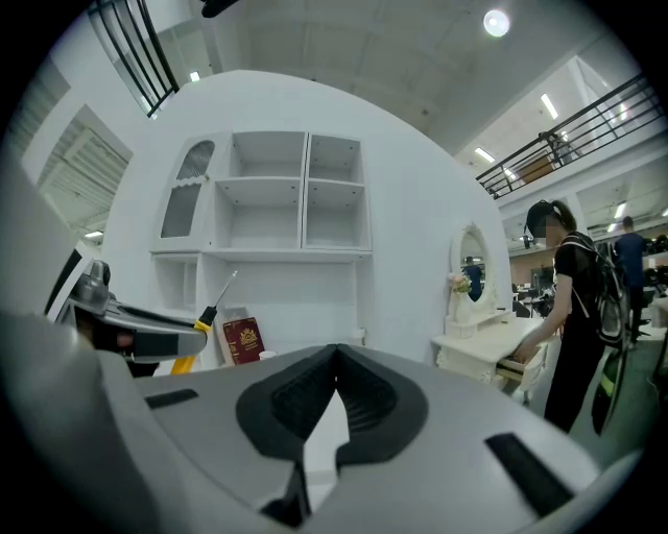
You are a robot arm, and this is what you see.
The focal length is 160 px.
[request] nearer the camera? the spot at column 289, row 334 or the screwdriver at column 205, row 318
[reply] the screwdriver at column 205, row 318
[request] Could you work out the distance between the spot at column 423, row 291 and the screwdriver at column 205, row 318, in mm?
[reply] around 1081 millimetres
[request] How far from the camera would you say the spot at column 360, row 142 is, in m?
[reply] around 0.723 metres
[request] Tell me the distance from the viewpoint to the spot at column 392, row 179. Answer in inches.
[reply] around 39.5 inches
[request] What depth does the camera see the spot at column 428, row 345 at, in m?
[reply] around 0.920 metres
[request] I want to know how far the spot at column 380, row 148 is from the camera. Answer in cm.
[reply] around 102.9 centimetres
